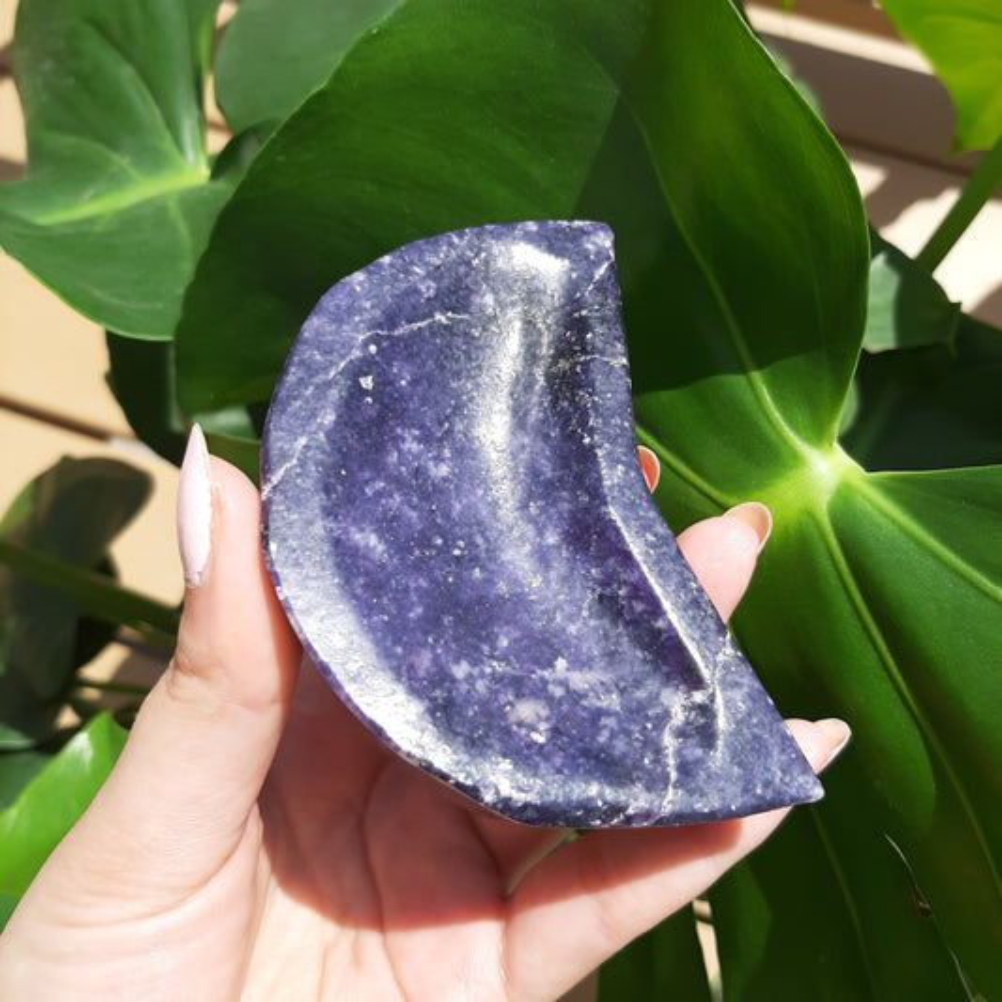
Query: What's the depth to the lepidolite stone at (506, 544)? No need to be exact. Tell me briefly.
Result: 25 cm, roughly.
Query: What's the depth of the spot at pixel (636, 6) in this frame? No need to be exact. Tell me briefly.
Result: Somewhere near 24 cm.
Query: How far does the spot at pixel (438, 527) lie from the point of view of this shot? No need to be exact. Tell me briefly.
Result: Roughly 24 cm.
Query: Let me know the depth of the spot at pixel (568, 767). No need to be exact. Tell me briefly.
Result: Maybe 23 cm.
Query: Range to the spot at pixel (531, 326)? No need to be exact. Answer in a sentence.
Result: The camera is 25 cm from the spot at pixel (531, 326).
